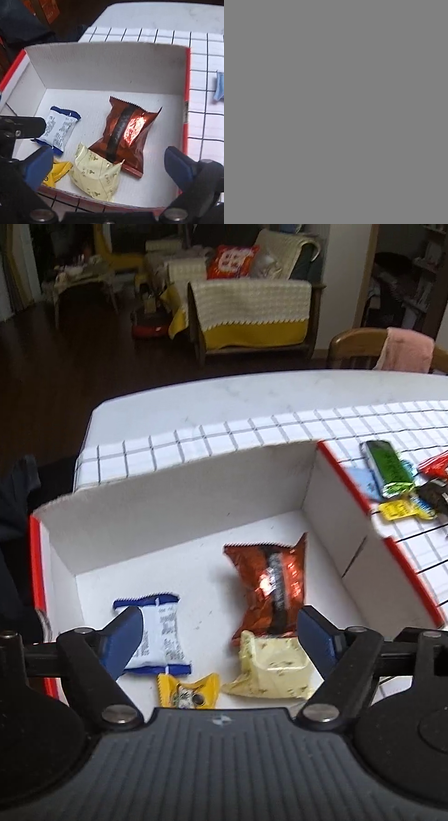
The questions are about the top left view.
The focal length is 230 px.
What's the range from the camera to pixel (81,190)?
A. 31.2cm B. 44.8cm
A
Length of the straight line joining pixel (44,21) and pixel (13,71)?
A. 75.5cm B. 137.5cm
A
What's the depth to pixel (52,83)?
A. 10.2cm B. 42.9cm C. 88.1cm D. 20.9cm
B
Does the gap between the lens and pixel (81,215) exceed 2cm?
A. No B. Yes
B
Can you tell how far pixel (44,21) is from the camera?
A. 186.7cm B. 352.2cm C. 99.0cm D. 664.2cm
C
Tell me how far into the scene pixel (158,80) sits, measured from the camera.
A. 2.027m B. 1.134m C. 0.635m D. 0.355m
D
